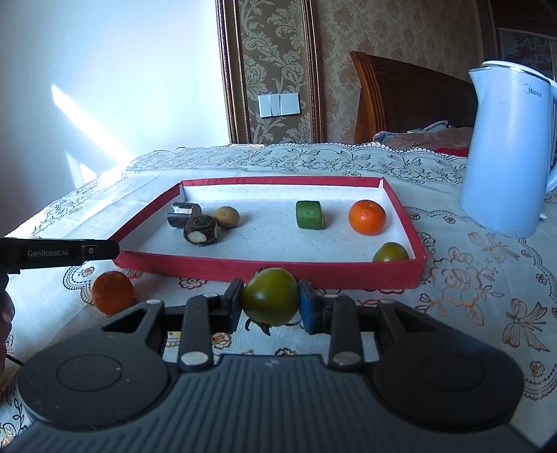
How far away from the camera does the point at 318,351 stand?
165 millimetres

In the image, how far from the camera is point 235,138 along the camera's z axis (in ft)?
3.118

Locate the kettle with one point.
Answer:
(508, 149)

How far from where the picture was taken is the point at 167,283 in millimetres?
242

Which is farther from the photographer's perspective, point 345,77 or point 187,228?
point 345,77

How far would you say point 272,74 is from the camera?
35.65 inches

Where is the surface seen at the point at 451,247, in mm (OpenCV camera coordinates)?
(207, 31, 244)

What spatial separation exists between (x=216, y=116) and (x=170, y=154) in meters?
0.269

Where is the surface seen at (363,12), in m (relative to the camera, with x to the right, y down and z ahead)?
(0.485, -1.085, 0.965)

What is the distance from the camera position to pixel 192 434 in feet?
0.107

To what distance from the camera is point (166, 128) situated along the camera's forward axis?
89.7 cm

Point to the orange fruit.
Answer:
[112,292]

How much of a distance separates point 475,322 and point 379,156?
461 millimetres

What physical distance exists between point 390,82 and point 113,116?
4.186 ft

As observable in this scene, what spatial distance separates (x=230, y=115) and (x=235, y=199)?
629mm

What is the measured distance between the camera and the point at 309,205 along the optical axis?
11.44 inches

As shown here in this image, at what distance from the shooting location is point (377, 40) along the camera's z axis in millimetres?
1066

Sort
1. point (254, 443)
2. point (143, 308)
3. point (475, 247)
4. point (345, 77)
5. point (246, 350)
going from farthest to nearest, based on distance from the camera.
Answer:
point (345, 77) → point (475, 247) → point (246, 350) → point (143, 308) → point (254, 443)

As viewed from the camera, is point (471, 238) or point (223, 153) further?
point (223, 153)
